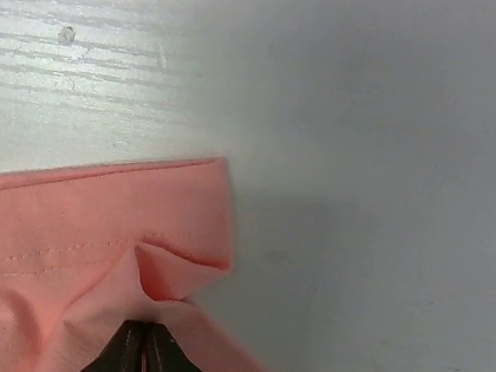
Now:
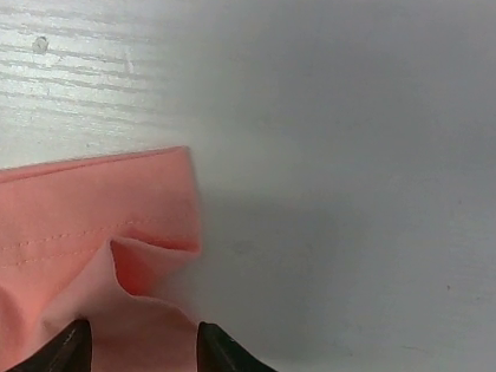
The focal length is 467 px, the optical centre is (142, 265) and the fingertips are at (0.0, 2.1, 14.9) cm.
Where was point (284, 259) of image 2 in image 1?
[318, 273]
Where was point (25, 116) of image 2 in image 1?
[48, 112]
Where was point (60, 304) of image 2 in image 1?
[81, 312]
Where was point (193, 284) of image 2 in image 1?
[221, 301]
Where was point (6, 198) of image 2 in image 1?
[28, 203]
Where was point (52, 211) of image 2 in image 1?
[76, 219]
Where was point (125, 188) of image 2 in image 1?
[155, 198]
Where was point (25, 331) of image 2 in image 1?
[42, 339]
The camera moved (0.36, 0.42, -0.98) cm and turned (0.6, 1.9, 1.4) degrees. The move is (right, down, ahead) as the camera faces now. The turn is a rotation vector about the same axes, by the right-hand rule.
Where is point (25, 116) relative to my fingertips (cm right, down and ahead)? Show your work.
Same point in image 1: (48, 112)
Lens distortion: small
Without the rotation = (48, 112) rotated by (-0.6, -1.9, -1.4) degrees = (28, 119)
Disparity in x = 28 − 25 = 3 px, too small to triangulate
Depth ≈ 13.9 cm
Right of the camera = (x − centre x) × depth / focal length = (25 − 142) × 13.9 / 467 = -3.5 cm
Down from the camera = (y − centre y) × depth / focal length = (116 − 265) × 13.9 / 467 = -4.4 cm
Offset = (right, down, depth) − fingertips = (-3.5, -4.4, 13.9) − (0.0, 2.1, 14.9) = (-3.5, -6.5, -1.0) cm
If I closed now, would that point be between the fingertips? no
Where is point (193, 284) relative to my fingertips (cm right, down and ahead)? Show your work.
Same point in image 1: (221, 301)
Lens distortion: too large to triangulate
Depth ≈ 15.4 cm
Right of the camera = (x − centre x) × depth / focal length = (193 − 142) × 15.4 / 467 = 1.7 cm
Down from the camera = (y − centre y) × depth / focal length = (284 − 265) × 15.4 / 467 = 0.6 cm
Offset = (right, down, depth) − fingertips = (1.7, 0.6, 15.4) − (0.0, 2.1, 14.9) = (1.7, -1.5, 0.5) cm
If I closed now, would that point be between the fingertips? maybe
